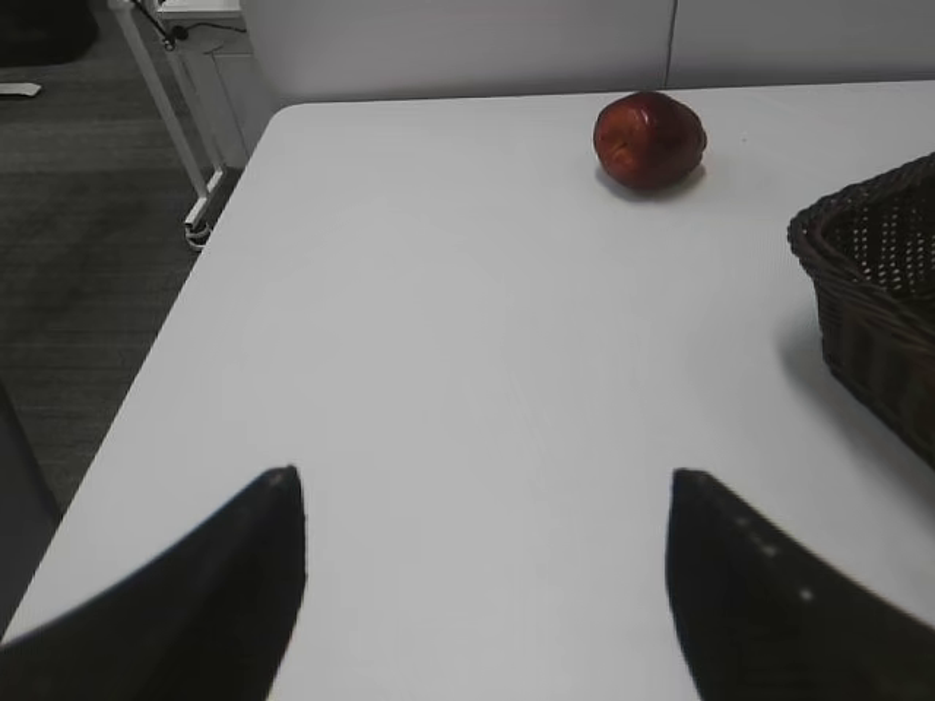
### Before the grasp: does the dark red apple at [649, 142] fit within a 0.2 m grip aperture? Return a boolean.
true

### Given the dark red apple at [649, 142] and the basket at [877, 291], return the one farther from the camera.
the dark red apple

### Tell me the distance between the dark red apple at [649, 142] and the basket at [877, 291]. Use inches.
8.8 in

